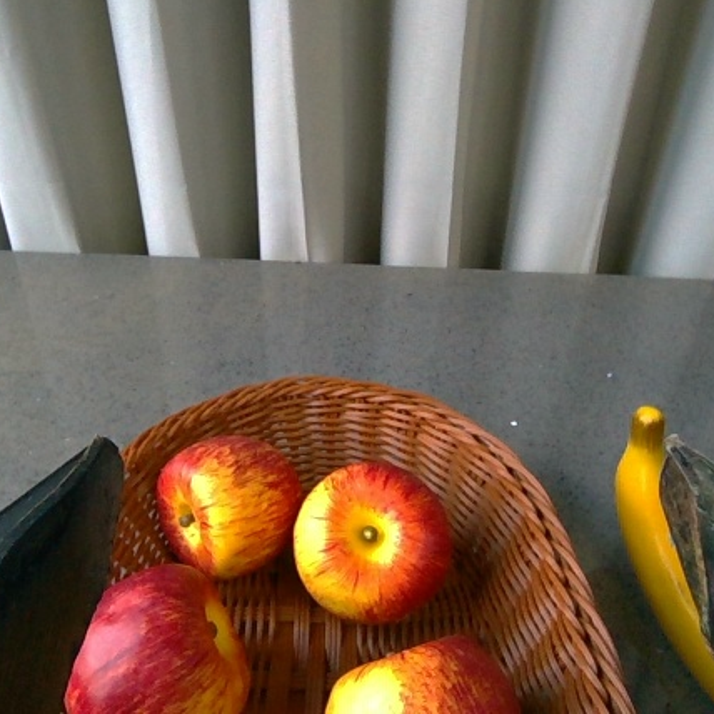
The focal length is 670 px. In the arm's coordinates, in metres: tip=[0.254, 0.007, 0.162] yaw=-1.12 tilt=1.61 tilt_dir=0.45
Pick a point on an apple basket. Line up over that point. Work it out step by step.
Apple basket: at (516, 593)
Spot straight below the gripper: below the image
Offset right in the image ≈ 0.084 m
Offset up in the image ≈ 0.132 m
Image right, in the arm's axes = (cos(yaw), sin(yaw)) = (cos(-1.12), sin(-1.12)) = (0.436, -0.900)
Image up, in the arm's axes = (-sin(yaw), cos(yaw)) = (0.900, 0.436)
Move = offset right * image right + offset up * image up = 0.084 * (0.436, -0.900) + 0.132 * (0.900, 0.436) = (0.155, -0.018) m
Target = tip + move = (0.254, 0.007) + (0.155, -0.018) = (0.409, -0.011) m
Distance to move = sqrt(0.155^2 + (-0.018)^2) = 0.156 m
Lined up before the move (within 0.02 m)? 0.156 >= 0.02, so no
